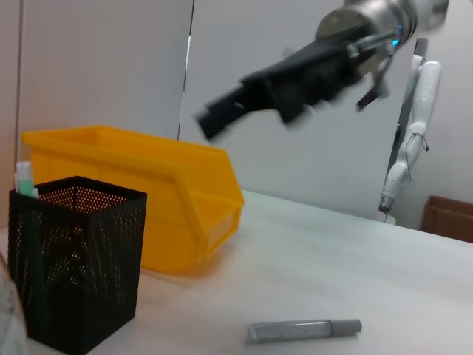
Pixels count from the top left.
(1) Looking at the art knife, how wide is it? (in millimeters)
Solution: 16
(2) What's the depth of the art knife in this frame? (in millimeters)
Solution: 388
(3) Give the depth of the pen holder relative to the camera. (in millimeters)
Solution: 309
